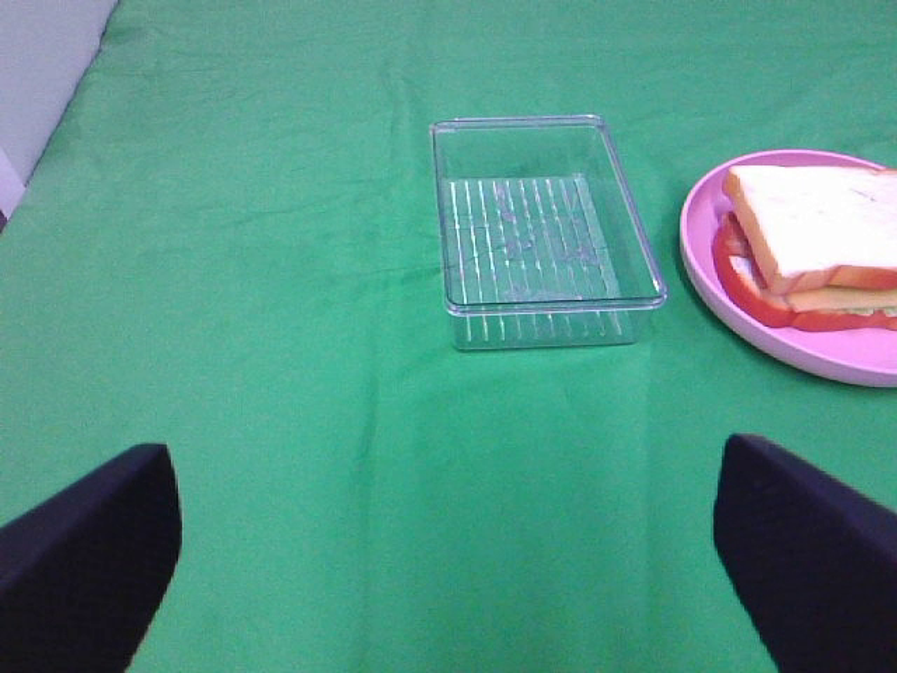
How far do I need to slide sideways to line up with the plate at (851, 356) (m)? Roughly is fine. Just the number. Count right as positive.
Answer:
0.26
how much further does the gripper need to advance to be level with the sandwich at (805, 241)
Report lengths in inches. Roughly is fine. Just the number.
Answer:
13
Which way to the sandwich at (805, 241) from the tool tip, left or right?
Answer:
right
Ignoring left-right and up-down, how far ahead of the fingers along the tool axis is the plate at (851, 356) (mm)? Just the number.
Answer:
293
